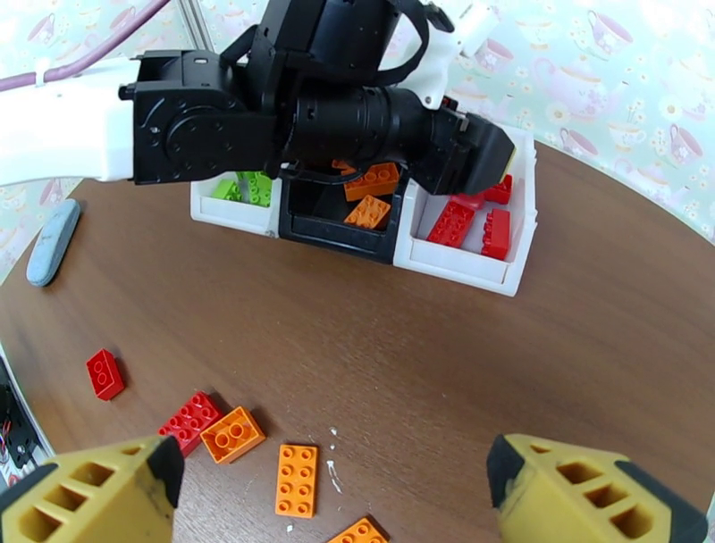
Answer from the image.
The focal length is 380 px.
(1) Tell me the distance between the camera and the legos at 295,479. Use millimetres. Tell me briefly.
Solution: Roughly 274 mm from the viewpoint.
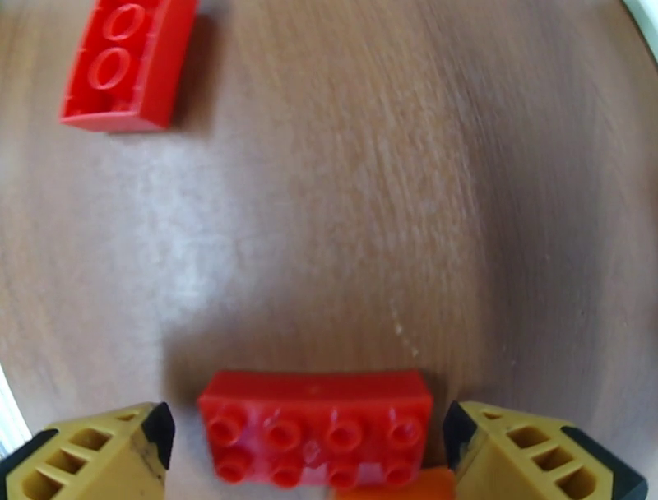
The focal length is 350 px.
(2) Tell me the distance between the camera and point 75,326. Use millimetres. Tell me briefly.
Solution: Roughly 103 mm from the viewpoint.
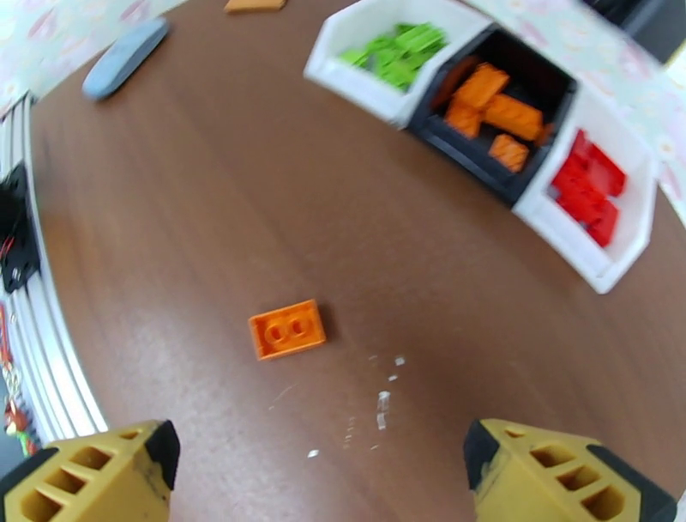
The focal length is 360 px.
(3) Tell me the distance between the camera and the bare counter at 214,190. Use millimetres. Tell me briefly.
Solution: Roughly 317 mm from the viewpoint.
